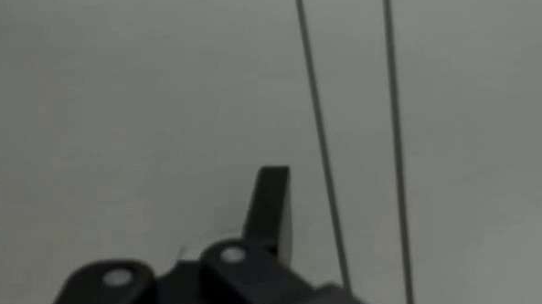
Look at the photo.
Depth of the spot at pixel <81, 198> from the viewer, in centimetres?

16.4cm

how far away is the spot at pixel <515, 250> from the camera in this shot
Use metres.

0.203m

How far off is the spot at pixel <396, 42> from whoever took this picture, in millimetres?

195mm

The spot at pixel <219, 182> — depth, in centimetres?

17.5cm

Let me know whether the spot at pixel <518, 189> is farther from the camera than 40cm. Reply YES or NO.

NO

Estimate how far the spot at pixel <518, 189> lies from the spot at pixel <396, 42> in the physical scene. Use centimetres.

6.1cm

